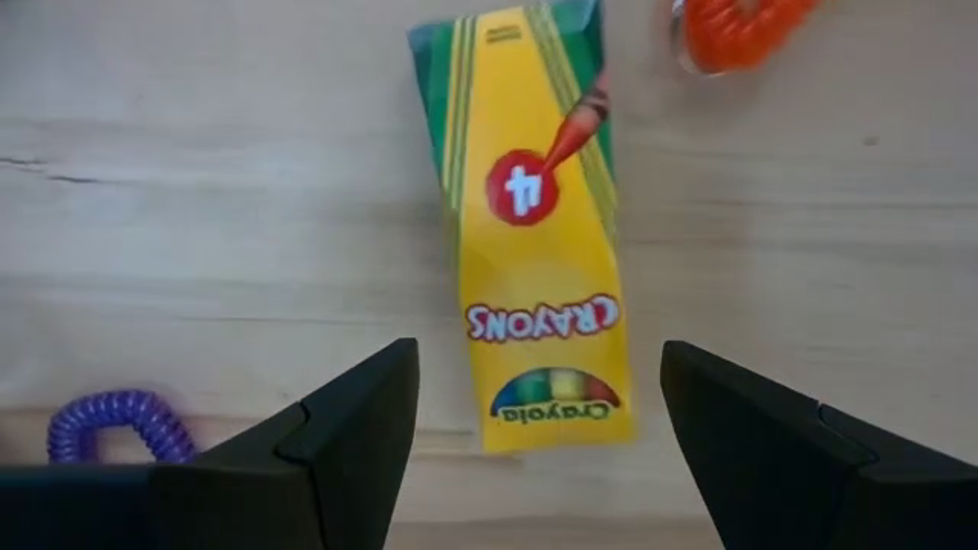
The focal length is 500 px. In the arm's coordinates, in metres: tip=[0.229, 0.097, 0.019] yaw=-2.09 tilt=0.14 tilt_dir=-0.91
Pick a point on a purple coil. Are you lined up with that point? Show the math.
Purple coil: pixel (127, 407)
Spot straight below the gripper: (536, 363)
Gap right in the picture ≈ -0.110 m
Gap up in the picture ≈ -0.020 m
Picture right, in the arm's axes = (cos(yaw), sin(yaw)) = (cos(-2.09), sin(-2.09)) = (-0.496, -0.868)
Picture up, in the arm's axes = (-sin(yaw), cos(yaw)) = (0.868, -0.496)
Move = gap right * picture right + gap up * picture up = -0.110 * (-0.496, -0.868) + (-0.020) * (0.868, -0.496) = (0.037, 0.105) m
Target = tip + move = (0.229, 0.097) + (0.037, 0.105) = (0.266, 0.202) m
Distance to move = sqrt(0.037^2 + 0.105^2) = 0.111 m
Lined up (within 0.02 m)? 0.111 >= 0.02, so no
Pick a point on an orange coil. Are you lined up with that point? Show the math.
Orange coil: pixel (735, 35)
Spot straight below the gripper: (536, 363)
Gap right in the picture ≈ 0.040 m
Gap up in the picture ≈ 0.069 m
Picture right, in the arm's axes = (cos(yaw), sin(yaw)) = (cos(-2.09), sin(-2.09)) = (-0.496, -0.868)
Picture up, in the arm's axes = (-sin(yaw), cos(yaw)) = (0.868, -0.496)
Move = gap right * picture right + gap up * picture up = 0.040 * (-0.496, -0.868) + 0.069 * (0.868, -0.496) = (0.040, -0.069) m
Target = tip + move = (0.229, 0.097) + (0.040, -0.069) = (0.269, 0.028) m
Distance to move = sqrt(0.040^2 + (-0.069)^2) = 0.080 m
Lined up (within 0.02 m)? 0.080 >= 0.02, so no
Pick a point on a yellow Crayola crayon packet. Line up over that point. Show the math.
Yellow Crayola crayon packet: pixel (508, 63)
Spot straight below the gripper: (536, 363)
Gap right in the picture ≈ -0.007 m
Gap up in the picture ≈ 0.063 m
Picture right, in the arm's axes = (cos(yaw), sin(yaw)) = (cos(-2.09), sin(-2.09)) = (-0.496, -0.868)
Picture up, in the arm's axes = (-sin(yaw), cos(yaw)) = (0.868, -0.496)
Move = gap right * picture right + gap up * picture up = -0.007 * (-0.496, -0.868) + 0.063 * (0.868, -0.496) = (0.058, -0.025) m
Target = tip + move = (0.229, 0.097) + (0.058, -0.025) = (0.287, 0.072) m
Distance to move = sqrt(0.058^2 + (-0.025)^2) = 0.063 m
Lined up to begin with (within 0.02 m)? 0.063 >= 0.02, so no
